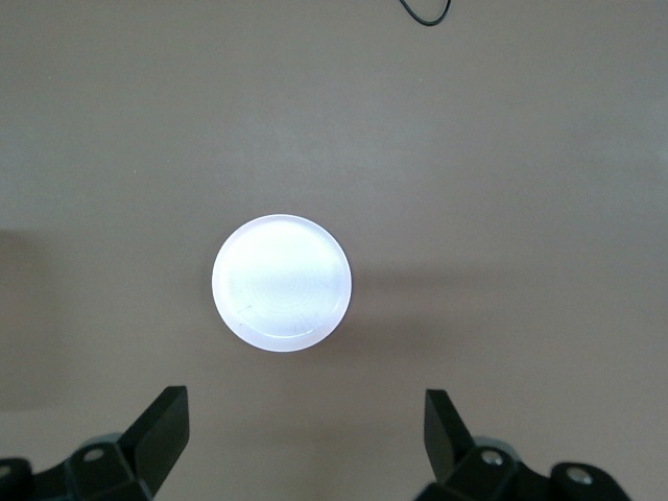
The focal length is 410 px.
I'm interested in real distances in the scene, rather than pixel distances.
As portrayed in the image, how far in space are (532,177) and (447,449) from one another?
1.653ft

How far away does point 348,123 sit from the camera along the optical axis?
532 millimetres

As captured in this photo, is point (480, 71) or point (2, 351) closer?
point (480, 71)

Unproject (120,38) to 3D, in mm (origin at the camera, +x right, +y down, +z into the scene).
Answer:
(-283, -280, 523)

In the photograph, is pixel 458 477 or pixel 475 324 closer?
pixel 458 477

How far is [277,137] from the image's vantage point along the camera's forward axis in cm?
53.5

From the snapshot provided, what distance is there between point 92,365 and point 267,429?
26.5 cm

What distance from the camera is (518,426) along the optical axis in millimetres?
572

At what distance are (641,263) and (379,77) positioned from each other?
1.434 feet

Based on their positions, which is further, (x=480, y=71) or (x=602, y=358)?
(x=602, y=358)

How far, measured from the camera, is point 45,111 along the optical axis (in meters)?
0.53

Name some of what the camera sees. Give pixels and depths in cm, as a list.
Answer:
- pink plate (283, 281): 54.9 cm

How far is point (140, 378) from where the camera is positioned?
1.869ft

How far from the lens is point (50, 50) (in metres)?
0.53

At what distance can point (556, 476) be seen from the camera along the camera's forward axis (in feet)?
0.32

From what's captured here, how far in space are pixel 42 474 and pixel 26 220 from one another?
571 millimetres

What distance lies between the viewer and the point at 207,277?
21.83 inches

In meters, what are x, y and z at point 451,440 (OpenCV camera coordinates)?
(0.033, 0.054, 0.114)
